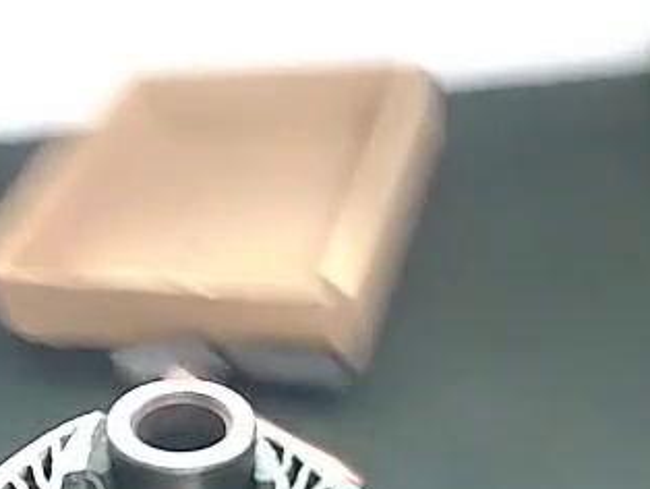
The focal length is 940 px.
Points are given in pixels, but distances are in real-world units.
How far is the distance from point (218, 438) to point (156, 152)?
0.385 metres

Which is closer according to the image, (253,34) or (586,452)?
(586,452)

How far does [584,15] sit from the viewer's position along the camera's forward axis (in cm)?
48.1

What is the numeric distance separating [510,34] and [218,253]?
0.609ft

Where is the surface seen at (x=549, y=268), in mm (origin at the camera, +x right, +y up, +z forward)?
(92, -10, 405)

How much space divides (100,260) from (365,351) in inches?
5.57

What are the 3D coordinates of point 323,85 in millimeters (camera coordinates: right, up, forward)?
(-1, 77, 468)

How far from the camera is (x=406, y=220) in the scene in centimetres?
42.4

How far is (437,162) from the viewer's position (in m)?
0.476

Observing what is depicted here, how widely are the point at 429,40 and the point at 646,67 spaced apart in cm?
10.6

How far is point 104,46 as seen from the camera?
0.506 metres

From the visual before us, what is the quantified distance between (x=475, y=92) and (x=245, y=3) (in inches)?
5.18

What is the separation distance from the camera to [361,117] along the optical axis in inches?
18.65

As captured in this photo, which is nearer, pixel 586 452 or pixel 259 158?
pixel 586 452

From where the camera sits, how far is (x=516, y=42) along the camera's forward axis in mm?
491

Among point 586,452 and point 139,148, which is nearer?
point 586,452

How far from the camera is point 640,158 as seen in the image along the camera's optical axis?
1.473ft

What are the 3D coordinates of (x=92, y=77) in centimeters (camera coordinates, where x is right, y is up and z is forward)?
(-12.9, 9.3, 51.7)

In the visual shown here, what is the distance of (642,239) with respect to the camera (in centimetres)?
40.7

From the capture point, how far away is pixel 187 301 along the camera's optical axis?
362mm

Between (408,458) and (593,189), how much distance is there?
16.4 cm
